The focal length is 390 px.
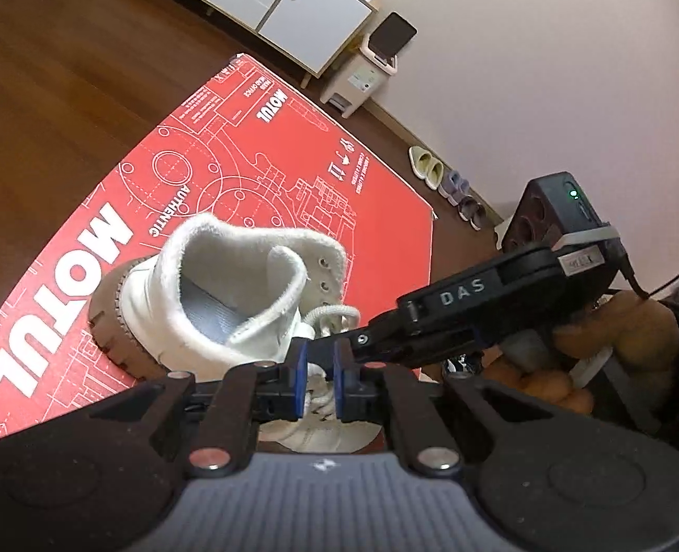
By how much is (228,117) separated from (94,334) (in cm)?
30.0

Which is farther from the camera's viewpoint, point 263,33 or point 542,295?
point 263,33

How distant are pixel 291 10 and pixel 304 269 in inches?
69.41

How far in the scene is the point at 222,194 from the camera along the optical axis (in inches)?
14.58

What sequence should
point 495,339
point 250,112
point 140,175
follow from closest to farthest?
point 495,339 → point 140,175 → point 250,112

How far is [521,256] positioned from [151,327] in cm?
19.4

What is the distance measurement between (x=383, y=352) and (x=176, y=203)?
9.31 inches

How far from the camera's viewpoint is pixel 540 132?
196.1cm

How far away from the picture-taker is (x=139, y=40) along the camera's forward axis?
1.265 meters

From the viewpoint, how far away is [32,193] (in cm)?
80.0

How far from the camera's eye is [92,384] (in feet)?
0.723

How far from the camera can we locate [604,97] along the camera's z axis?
5.450ft

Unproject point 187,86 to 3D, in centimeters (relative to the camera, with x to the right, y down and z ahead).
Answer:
(-60.2, -74.5, 133.0)

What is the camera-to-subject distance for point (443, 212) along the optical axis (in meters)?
2.157

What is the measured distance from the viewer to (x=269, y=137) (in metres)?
0.452

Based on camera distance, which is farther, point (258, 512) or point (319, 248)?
point (319, 248)

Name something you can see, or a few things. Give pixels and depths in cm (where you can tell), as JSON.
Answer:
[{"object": "red mat", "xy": [134, 212], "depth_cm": 29.9}, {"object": "lace", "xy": [328, 395]}, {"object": "white shoe", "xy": [239, 301], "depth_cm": 27.0}]

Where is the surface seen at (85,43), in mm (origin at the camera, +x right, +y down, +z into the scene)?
(-994, -896, 1079)
